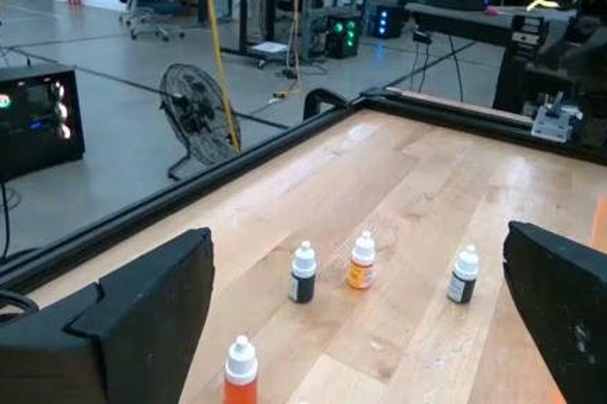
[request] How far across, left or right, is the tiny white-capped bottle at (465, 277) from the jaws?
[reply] 10.8 cm right
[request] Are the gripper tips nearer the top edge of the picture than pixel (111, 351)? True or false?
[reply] true
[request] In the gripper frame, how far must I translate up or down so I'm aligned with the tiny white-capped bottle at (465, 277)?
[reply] 15.5 cm down
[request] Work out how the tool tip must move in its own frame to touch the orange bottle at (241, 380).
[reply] 5.2 cm left, 15.0 cm down, 9.9 cm forward
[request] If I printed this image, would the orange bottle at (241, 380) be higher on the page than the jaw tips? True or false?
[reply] false
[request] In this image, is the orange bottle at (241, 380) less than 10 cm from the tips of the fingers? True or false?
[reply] false
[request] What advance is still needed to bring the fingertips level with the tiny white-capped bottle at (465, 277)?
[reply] 20.6 cm
